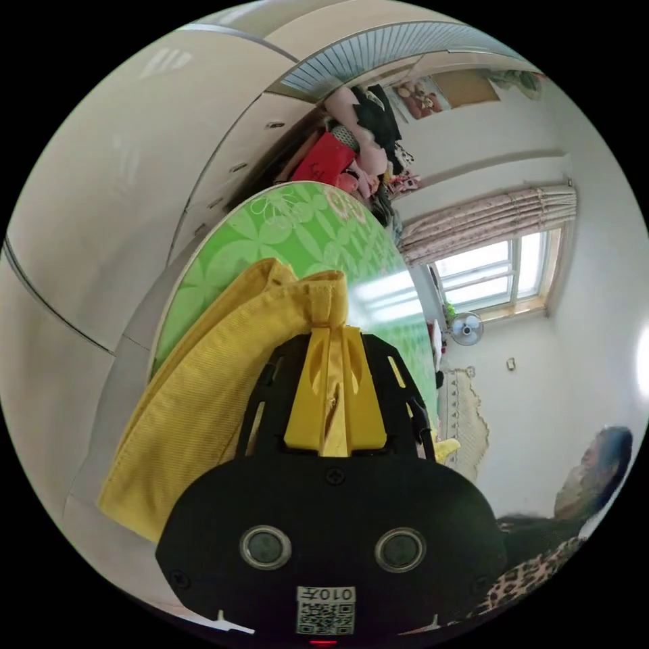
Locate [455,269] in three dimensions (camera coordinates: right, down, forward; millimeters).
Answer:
(2020, -971, 2479)

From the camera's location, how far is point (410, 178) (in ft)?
4.512

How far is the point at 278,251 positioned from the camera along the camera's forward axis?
20.2cm

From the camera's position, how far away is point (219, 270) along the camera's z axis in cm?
14.3

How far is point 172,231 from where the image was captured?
44.8 cm

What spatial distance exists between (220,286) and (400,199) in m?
2.053

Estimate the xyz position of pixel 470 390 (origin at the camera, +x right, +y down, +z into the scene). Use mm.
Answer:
(2524, 1027, 2655)

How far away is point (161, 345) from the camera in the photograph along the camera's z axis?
0.099 metres

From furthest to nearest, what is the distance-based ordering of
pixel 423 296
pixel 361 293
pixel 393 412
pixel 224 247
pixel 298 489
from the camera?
pixel 423 296 → pixel 361 293 → pixel 224 247 → pixel 393 412 → pixel 298 489

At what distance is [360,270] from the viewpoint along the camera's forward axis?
37.4cm

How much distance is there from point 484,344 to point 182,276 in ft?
13.526

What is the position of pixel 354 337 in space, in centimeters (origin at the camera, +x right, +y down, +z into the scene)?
(1.7, 0.3, 11.1)

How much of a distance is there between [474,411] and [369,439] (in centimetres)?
368.3

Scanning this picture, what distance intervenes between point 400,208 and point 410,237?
0.319m

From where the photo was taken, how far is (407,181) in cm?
139.9

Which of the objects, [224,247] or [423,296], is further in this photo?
[423,296]

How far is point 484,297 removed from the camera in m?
2.697

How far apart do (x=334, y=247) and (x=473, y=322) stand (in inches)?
118.29

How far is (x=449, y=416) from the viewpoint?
265.2 centimetres

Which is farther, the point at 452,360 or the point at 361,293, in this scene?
the point at 452,360

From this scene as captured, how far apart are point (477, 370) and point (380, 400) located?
386.2 cm

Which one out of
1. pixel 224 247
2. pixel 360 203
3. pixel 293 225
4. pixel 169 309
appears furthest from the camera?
pixel 360 203

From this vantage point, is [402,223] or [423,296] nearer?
[402,223]
